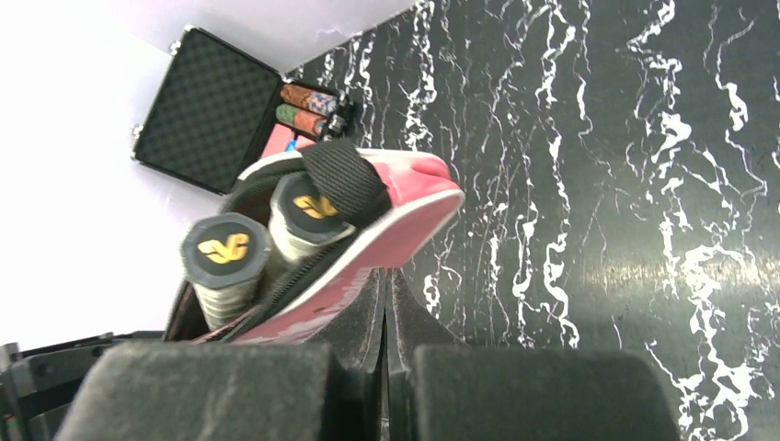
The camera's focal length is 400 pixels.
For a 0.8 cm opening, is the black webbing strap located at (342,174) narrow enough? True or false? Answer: false
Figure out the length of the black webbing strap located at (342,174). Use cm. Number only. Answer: 3.4
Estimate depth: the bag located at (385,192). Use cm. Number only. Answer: 13.9
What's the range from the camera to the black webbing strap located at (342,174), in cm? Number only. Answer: 13.5
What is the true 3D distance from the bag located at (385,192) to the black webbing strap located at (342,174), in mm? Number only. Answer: 16
